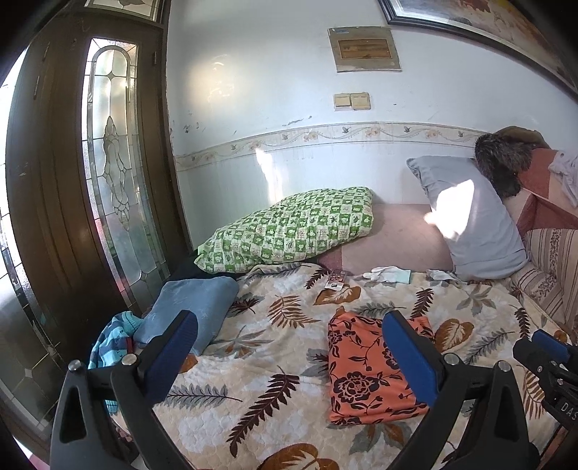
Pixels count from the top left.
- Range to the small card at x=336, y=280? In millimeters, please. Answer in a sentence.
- The small card at x=336, y=280 lies at roughly 761 millimeters from the camera.
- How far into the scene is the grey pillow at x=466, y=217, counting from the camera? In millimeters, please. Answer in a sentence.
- Looking through the camera, the grey pillow at x=466, y=217 is about 589 millimeters away.
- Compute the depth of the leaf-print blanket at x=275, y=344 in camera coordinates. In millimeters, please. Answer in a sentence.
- The depth of the leaf-print blanket at x=275, y=344 is 514 millimeters.
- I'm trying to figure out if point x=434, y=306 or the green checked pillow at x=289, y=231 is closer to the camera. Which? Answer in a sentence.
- Between the green checked pillow at x=289, y=231 and point x=434, y=306, the nearer to the camera turns out to be point x=434, y=306.
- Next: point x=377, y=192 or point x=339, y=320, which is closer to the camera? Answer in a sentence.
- Checking point x=377, y=192 against point x=339, y=320, the one with less depth is point x=339, y=320.
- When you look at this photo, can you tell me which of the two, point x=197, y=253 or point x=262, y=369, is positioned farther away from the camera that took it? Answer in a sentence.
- Checking point x=197, y=253 against point x=262, y=369, the farther from the camera turns out to be point x=197, y=253.
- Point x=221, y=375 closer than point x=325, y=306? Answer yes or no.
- yes
